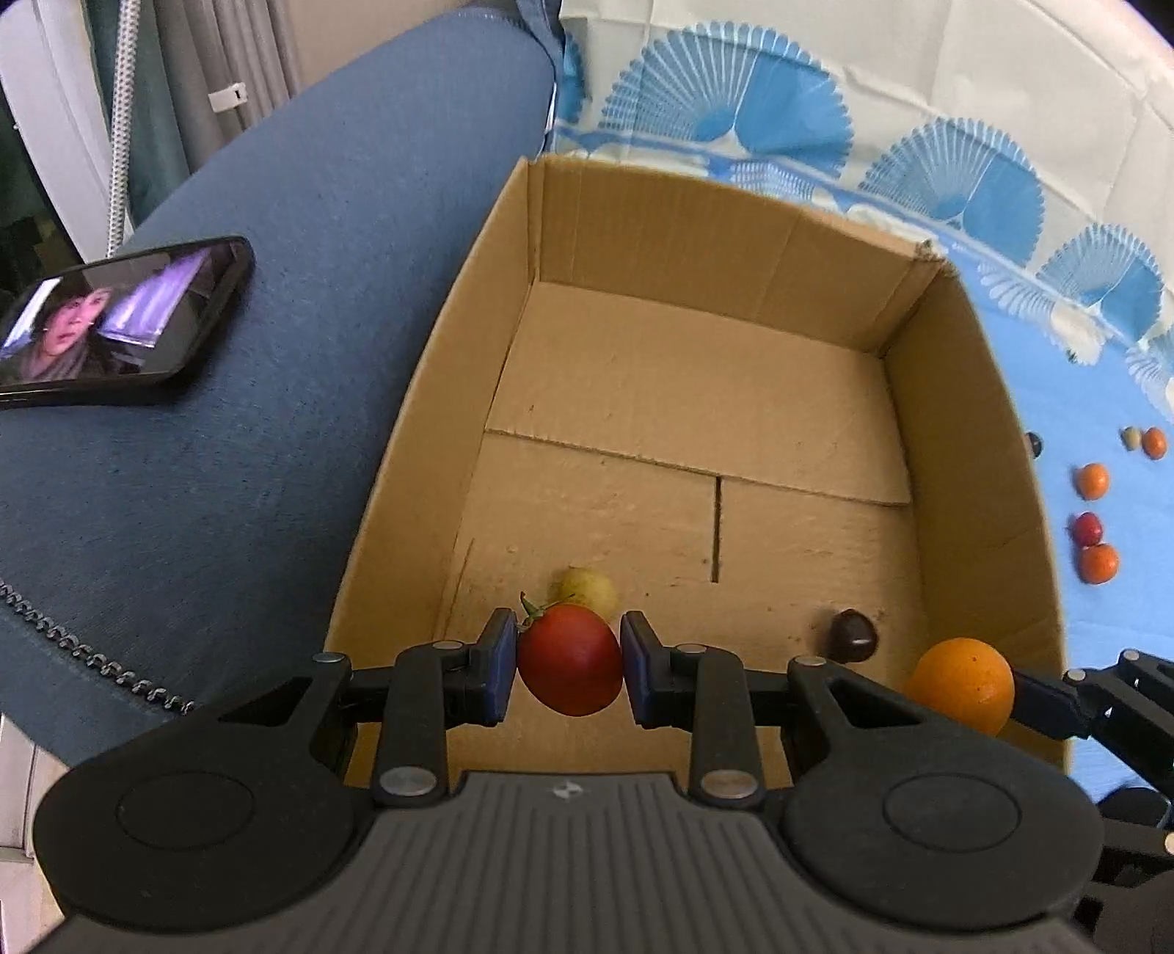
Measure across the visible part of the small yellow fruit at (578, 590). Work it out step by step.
True size ≈ 3.1 cm
Edges: (552, 583), (618, 602)
Size in the image = sqrt((618 - 552)^2 + (602 - 583)^2) = 69 px
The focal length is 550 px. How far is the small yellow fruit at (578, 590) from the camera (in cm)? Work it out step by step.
Depth = focal length * true size / size in the image = 550 * 3.1 / 69 = 24.7 cm
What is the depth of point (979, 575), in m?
0.22
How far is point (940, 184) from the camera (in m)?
0.44
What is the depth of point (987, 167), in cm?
40.3
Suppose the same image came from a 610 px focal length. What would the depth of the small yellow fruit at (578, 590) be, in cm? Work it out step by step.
Depth = focal length * true size / size in the image = 610 * 3.1 / 69 = 27.4 cm
